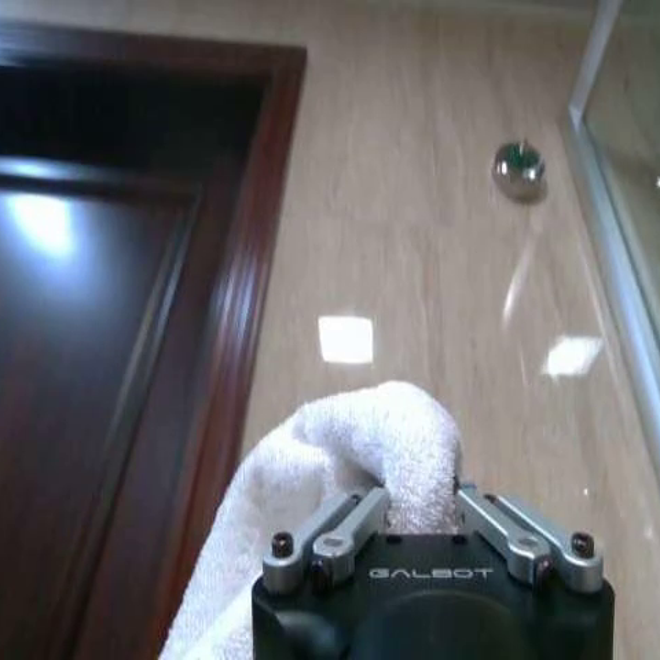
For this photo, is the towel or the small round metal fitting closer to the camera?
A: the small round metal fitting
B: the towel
B: the towel
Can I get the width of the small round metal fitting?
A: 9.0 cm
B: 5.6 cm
A: 9.0 cm
